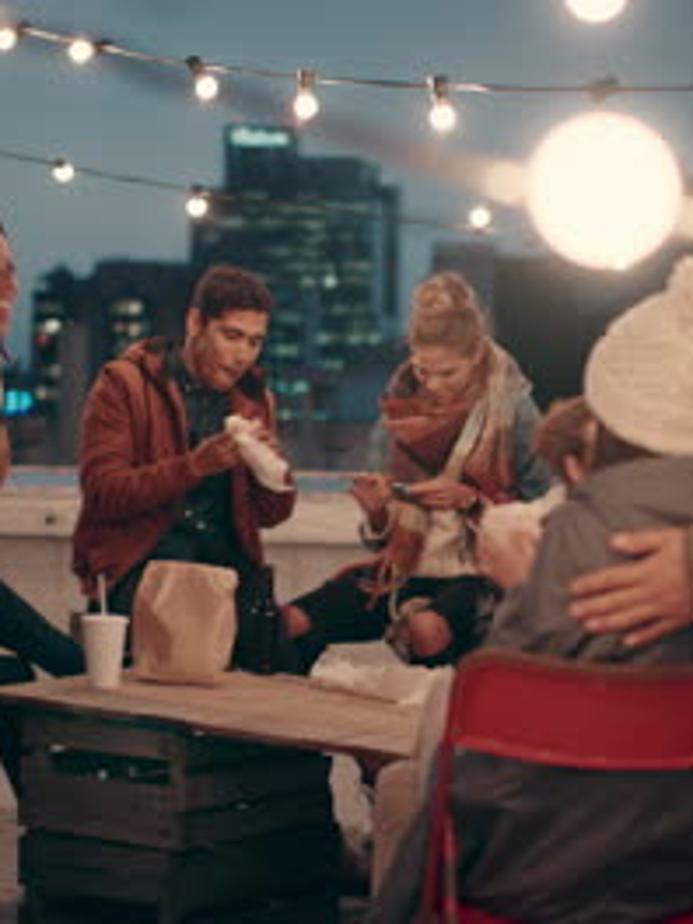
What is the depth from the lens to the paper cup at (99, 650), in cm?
383.8
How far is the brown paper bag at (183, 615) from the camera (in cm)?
393.4
